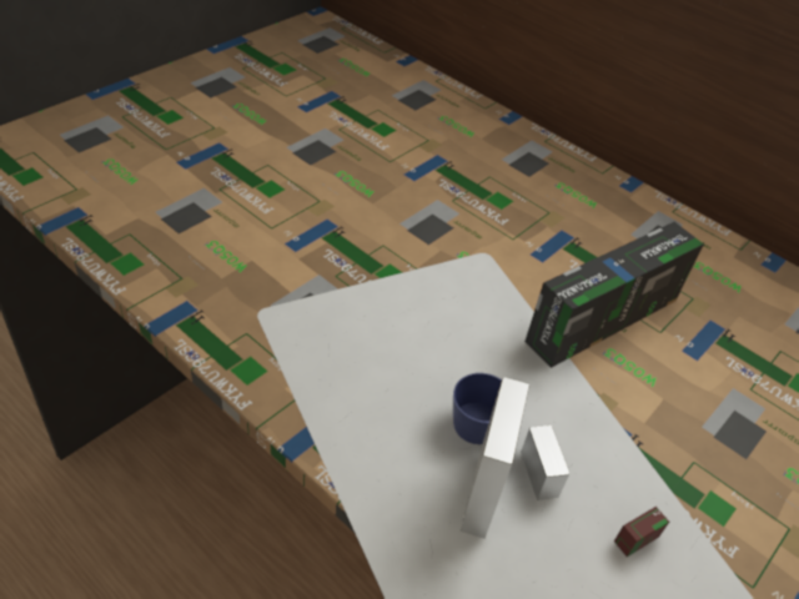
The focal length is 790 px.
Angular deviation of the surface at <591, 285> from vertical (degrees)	90
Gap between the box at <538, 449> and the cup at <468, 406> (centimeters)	2.6
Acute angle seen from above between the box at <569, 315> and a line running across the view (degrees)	35
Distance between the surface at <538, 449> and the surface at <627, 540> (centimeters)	13.3
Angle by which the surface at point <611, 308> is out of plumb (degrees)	0
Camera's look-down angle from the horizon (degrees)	45
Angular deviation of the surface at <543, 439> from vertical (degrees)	90
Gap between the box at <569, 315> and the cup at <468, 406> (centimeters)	10.8
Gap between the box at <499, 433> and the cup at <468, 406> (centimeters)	0.8
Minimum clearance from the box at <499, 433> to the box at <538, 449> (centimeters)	2.6
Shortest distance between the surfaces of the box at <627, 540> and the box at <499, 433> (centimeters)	13.7
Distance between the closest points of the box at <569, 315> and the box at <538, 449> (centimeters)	13.2
